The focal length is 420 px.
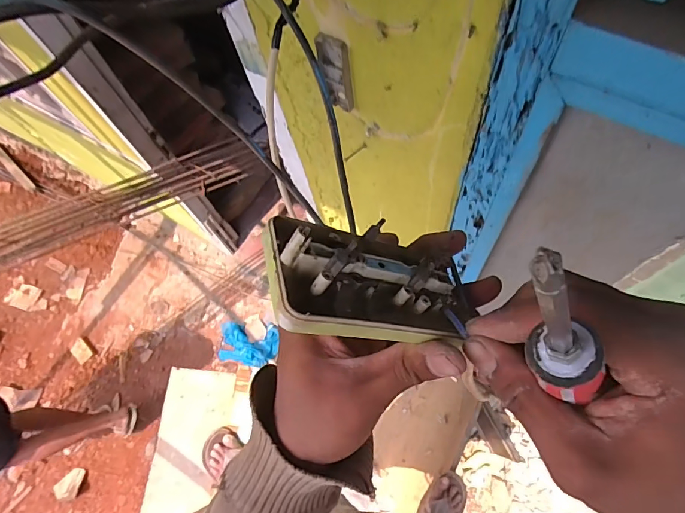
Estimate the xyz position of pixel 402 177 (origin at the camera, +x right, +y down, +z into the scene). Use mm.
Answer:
(114, -146, 769)

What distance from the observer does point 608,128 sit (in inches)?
18.26

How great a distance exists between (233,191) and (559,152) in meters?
2.062

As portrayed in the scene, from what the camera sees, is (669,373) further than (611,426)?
No

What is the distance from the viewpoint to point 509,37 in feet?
1.432

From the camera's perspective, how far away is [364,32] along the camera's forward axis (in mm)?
523

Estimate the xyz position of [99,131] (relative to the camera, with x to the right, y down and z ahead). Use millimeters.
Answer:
(-884, -459, 1611)

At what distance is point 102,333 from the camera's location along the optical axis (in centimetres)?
237.3

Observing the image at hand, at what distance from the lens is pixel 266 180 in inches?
100.30

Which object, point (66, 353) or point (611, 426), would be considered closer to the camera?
point (611, 426)

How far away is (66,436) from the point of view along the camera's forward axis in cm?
186.9

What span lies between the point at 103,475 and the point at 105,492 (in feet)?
0.252

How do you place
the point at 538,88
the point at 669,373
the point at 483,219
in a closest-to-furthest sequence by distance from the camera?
1. the point at 669,373
2. the point at 538,88
3. the point at 483,219

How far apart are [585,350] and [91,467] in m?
2.517

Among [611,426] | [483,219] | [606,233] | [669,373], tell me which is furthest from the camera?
[483,219]

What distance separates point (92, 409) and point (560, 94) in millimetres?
2532

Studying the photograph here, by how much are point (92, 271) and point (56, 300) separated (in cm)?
24.1

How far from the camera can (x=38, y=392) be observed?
7.624 ft

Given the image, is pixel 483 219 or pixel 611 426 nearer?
pixel 611 426

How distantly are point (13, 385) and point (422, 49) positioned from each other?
8.751 ft

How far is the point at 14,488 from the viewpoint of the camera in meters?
2.132

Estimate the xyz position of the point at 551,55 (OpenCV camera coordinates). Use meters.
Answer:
(0.222, -0.213, 0.425)

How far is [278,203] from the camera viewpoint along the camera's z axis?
2.457 m
